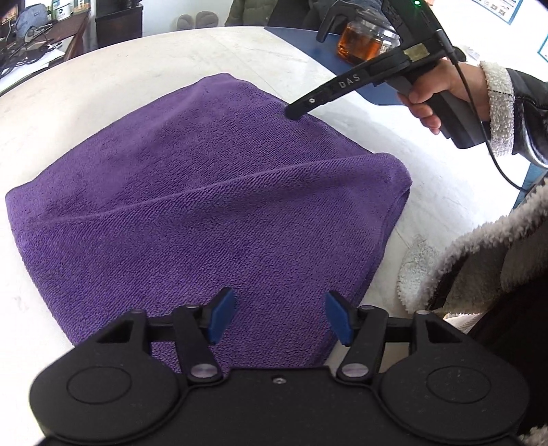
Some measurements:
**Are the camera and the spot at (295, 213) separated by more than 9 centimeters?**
yes

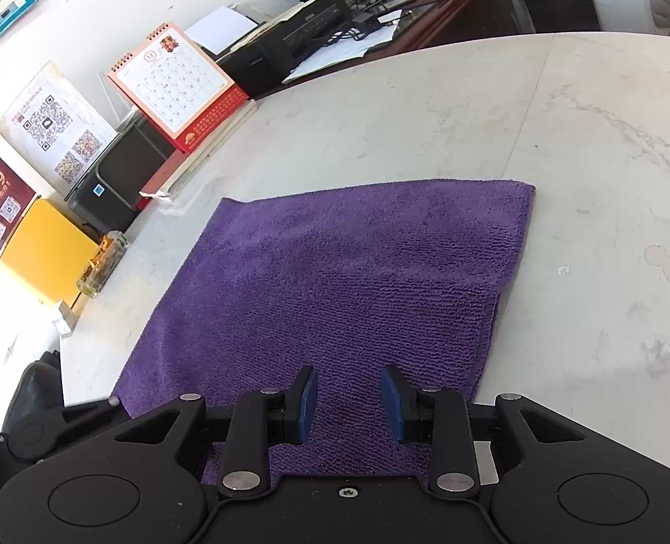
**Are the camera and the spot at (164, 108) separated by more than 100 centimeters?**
no

